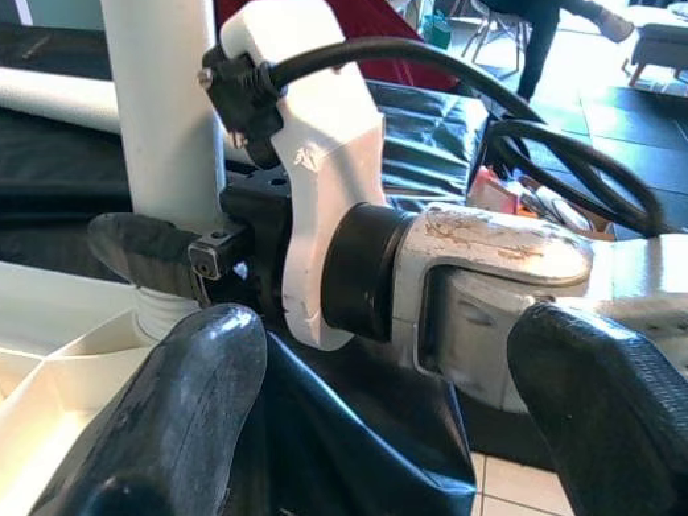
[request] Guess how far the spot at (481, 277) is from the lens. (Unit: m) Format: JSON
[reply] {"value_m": 0.165}
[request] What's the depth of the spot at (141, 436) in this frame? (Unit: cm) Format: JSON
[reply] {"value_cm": 6.0}
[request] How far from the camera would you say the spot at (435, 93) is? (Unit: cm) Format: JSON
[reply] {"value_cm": 57.4}
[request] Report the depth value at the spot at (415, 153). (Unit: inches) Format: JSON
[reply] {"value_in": 17.7}
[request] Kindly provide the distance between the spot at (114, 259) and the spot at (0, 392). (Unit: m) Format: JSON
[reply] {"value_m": 0.068}
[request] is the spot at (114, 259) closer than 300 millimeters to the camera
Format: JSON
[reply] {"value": true}
